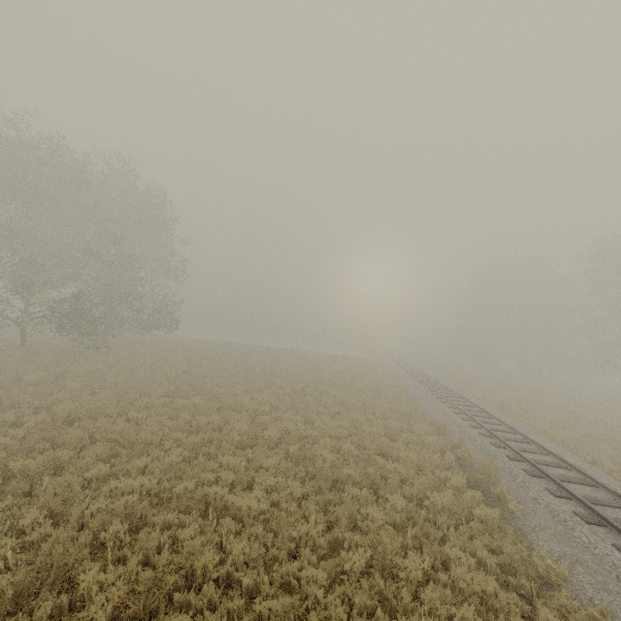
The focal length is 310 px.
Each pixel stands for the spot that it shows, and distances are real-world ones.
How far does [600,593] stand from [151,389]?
16685 millimetres

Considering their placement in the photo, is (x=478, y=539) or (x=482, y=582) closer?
(x=482, y=582)

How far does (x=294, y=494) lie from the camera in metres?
7.66

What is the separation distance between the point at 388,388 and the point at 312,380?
5647 millimetres

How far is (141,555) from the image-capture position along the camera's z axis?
5.27 m

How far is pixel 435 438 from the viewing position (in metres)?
12.8

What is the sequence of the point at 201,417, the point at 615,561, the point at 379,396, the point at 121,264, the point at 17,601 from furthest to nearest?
the point at 121,264, the point at 379,396, the point at 201,417, the point at 615,561, the point at 17,601

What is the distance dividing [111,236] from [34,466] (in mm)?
23020

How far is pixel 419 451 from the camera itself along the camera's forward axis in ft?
39.0

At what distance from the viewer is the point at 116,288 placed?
26.0 metres

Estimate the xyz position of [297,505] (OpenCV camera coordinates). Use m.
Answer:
(-0.32, 4.82, 7.69)

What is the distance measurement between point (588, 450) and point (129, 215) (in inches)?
1328

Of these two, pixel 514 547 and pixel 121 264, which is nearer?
pixel 514 547

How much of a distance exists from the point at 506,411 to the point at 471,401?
9.85 feet

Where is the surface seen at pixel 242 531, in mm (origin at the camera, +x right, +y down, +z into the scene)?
(-1528, 4932, 6938)

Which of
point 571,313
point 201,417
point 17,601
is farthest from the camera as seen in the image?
point 571,313

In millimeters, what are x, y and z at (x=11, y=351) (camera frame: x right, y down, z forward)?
(-20411, 2812, 21172)

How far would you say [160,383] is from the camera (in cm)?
1748

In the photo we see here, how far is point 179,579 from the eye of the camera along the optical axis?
5.19 meters

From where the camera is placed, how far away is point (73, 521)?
19.9 feet

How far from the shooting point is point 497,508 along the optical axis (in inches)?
336

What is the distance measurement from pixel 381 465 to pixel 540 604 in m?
5.29
